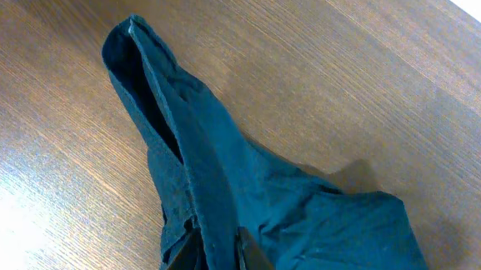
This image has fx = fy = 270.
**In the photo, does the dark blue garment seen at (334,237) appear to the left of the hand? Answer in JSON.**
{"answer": false}

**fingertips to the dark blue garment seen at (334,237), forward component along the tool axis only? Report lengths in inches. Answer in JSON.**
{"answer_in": 6.4}

